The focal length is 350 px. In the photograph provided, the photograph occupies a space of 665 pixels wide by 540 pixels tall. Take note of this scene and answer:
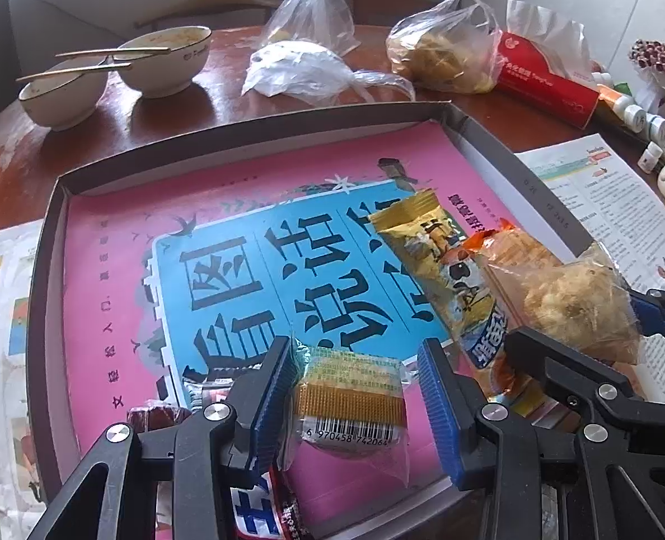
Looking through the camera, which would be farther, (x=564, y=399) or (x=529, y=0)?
(x=529, y=0)

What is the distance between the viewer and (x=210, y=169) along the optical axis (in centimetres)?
21.5

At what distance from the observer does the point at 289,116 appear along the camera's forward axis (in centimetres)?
21.9

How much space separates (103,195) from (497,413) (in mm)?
239

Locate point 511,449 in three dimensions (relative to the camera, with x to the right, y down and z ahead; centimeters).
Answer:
(3.9, 4.1, 6.3)

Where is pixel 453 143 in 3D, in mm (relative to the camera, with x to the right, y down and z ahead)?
(96, -102, 254)

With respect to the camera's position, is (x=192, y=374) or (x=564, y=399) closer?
(x=564, y=399)

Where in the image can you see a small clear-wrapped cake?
(349, 392)

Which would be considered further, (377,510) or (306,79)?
(306,79)

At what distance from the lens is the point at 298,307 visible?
16.5 cm

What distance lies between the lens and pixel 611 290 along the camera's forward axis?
0.11 meters

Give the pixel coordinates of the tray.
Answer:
(38, 299)

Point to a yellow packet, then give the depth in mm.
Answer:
(438, 259), 146 mm

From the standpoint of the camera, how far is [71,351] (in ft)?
0.44

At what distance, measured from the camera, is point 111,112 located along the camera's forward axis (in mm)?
293

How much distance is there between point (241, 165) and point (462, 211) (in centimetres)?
15.2

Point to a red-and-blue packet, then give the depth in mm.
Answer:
(265, 518), 95 mm

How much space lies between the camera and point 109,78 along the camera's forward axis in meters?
0.34

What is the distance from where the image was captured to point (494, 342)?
131 millimetres

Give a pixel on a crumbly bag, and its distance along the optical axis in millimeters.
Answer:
(570,301), 115 millimeters

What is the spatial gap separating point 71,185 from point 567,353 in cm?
27.8

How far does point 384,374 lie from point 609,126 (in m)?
0.57
